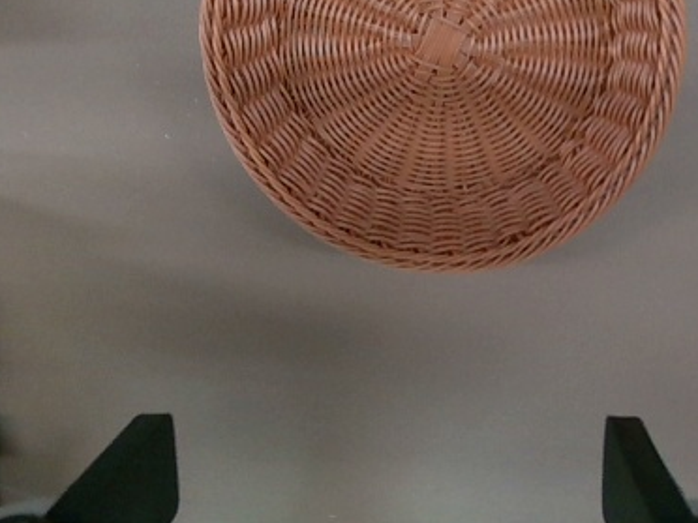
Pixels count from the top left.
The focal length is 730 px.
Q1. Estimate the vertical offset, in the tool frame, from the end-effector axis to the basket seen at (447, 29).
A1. The gripper should go 10.6 centimeters up.

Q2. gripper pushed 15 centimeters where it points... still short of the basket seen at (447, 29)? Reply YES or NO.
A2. YES

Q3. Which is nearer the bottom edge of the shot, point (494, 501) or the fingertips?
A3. Point (494, 501) is nearer the bottom of the shot than the fingertips.

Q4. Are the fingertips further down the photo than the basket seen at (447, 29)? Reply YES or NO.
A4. YES.

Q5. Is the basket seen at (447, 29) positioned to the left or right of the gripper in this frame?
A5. Should be right.

